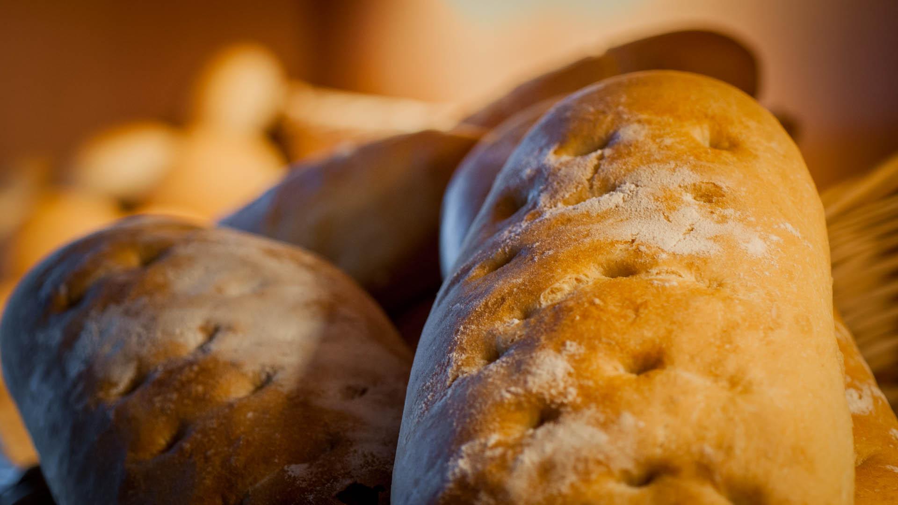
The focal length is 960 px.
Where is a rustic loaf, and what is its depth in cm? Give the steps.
Position in the image: (368, 211)
Endpoints: (223, 224), (438, 200)
Span in the image = √((438 − 223)² + (224 − 200)²) = 216 px
True span ≈ 8.5 cm
Depth = focal length × true span / span in the image = 960 × 8.5 / 216 = 37.8 cm
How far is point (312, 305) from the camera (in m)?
0.297
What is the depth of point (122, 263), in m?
0.308
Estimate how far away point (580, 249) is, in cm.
23.1
